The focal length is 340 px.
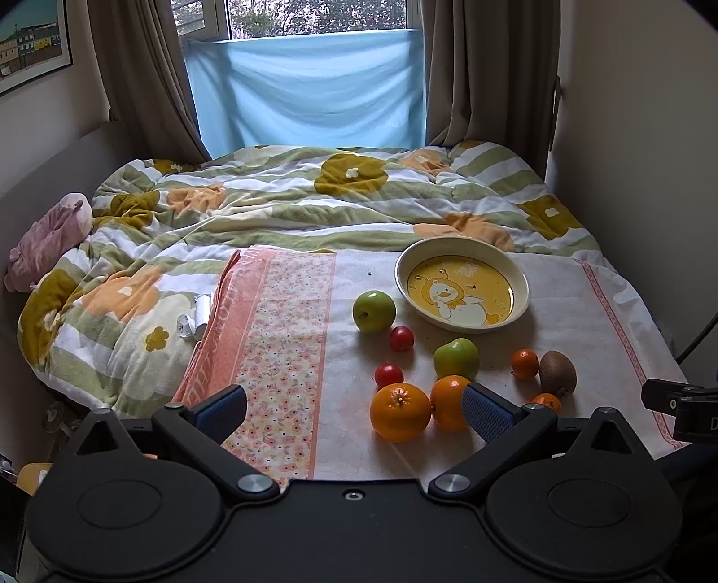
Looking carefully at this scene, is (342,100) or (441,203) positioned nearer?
(441,203)

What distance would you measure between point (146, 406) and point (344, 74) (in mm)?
1544

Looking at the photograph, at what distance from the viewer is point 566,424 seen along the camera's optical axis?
3.32 inches

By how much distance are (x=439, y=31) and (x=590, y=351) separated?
1279mm

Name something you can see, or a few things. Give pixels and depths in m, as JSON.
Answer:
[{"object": "bed", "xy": [278, 202], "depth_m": 1.052}]

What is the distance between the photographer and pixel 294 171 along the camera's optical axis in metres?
1.148

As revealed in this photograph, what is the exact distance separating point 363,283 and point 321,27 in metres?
1.422

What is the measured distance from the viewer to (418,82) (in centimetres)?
129.6

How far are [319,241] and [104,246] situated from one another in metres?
0.702

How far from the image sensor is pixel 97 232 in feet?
2.846

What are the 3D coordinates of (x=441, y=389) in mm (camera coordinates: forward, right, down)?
(319, 87, 77)

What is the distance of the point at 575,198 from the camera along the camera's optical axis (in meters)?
1.134

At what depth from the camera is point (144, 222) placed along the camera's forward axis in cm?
96.3

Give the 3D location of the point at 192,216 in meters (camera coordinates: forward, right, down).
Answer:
(1.014, -0.550, -0.325)

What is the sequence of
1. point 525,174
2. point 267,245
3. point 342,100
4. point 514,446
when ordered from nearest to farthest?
point 514,446
point 267,245
point 525,174
point 342,100

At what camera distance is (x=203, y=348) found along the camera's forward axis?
1.250 ft

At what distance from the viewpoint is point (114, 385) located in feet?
2.100

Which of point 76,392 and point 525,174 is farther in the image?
point 525,174
